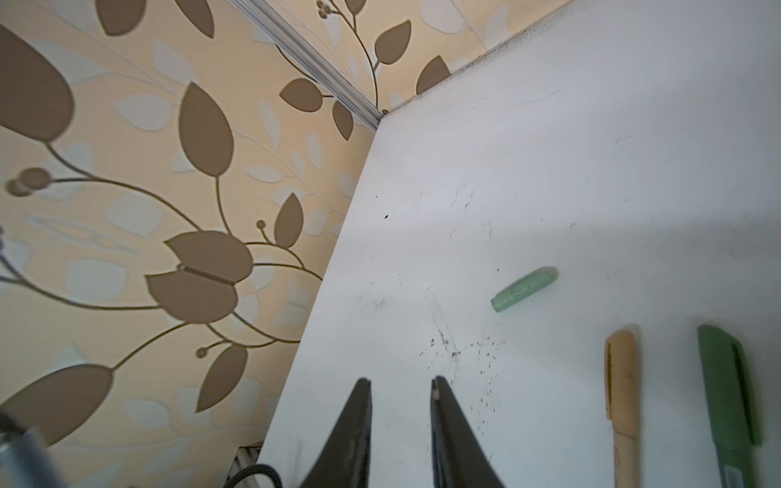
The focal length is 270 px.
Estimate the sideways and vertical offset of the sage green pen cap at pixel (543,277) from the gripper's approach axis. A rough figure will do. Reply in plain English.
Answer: To center the sage green pen cap at pixel (543,277) on the tool axis, the gripper moves 5 inches to the right and 2 inches down.
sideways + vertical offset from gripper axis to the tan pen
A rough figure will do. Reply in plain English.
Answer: The gripper is lined up with the tan pen once it moves 6 inches to the right and 3 inches down.
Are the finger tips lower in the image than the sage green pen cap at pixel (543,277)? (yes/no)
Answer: Yes.
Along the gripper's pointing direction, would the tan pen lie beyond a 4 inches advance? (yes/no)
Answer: no
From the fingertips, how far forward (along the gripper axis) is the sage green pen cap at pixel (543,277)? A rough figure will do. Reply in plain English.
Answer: Along the tool axis, the sage green pen cap at pixel (543,277) sits beyond the tool tip by 5 inches.
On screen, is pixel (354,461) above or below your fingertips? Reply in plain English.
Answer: In the photo, pixel (354,461) is below the fingertips.
